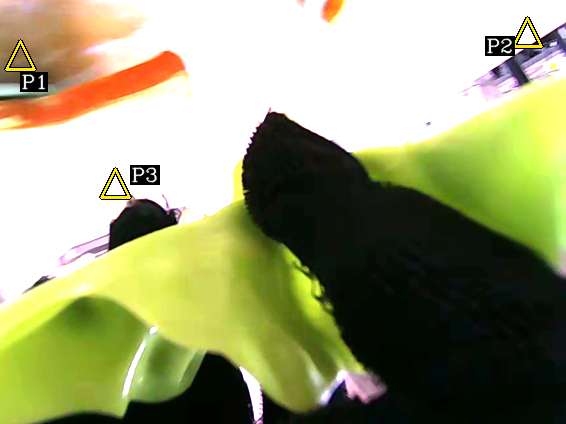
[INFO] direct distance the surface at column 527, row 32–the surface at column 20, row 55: 77.5 cm
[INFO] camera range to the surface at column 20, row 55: 12.3 cm
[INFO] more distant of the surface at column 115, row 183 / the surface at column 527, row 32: the surface at column 527, row 32
